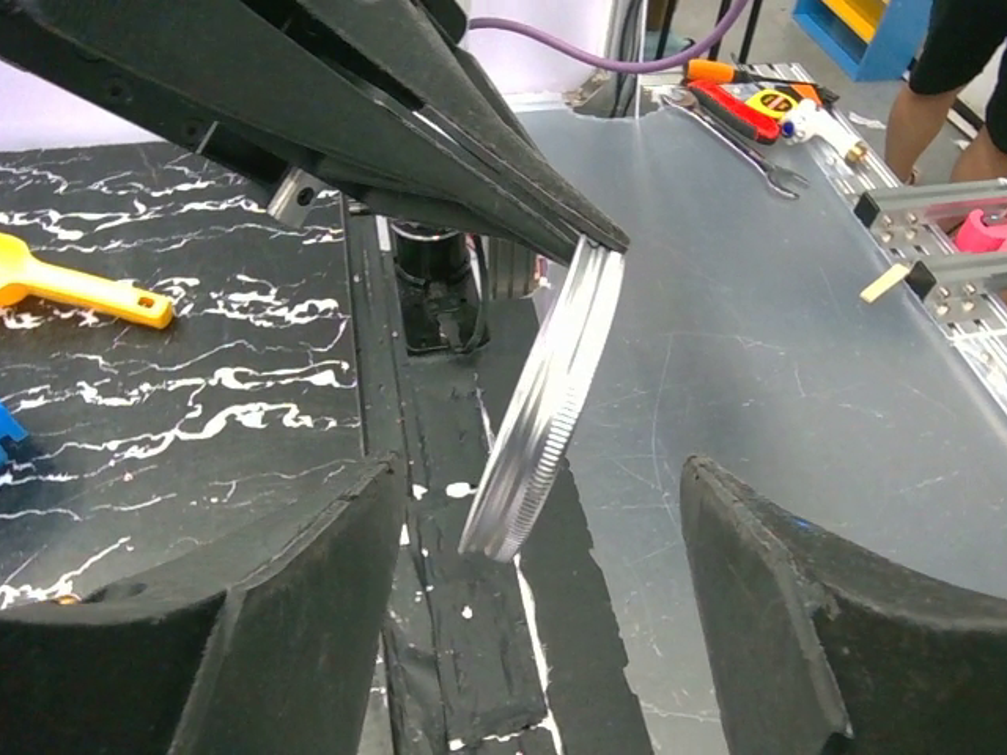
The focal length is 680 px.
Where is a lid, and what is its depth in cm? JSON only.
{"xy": [548, 411], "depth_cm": 13.8}
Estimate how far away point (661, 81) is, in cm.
88.1
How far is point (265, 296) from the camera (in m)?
0.594
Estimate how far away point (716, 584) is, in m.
0.114
